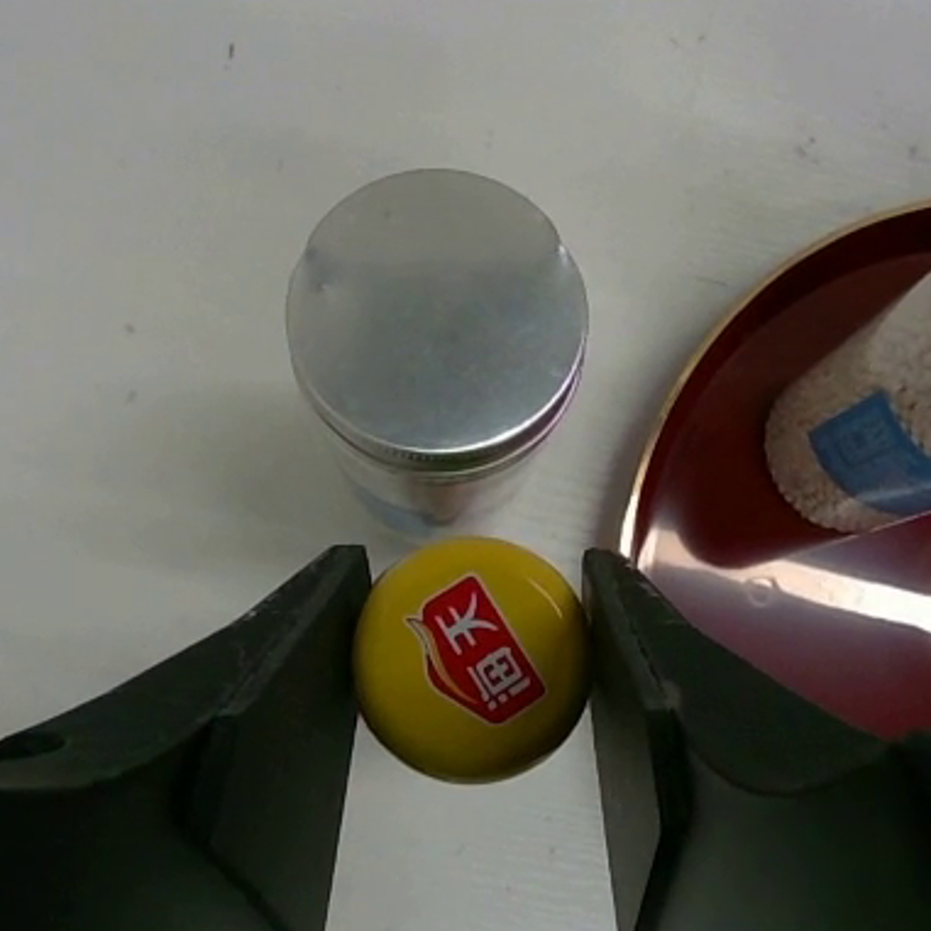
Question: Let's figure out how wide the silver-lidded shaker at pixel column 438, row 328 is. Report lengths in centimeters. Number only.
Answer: 5.7

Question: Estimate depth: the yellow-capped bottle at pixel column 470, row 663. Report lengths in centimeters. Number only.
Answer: 12.4

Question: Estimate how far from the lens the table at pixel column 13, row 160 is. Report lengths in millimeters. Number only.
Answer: 335

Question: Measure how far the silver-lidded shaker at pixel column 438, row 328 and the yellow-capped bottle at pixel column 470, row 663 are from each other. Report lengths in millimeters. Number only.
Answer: 75

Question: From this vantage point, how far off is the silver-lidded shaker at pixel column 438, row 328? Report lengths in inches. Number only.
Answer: 7.0

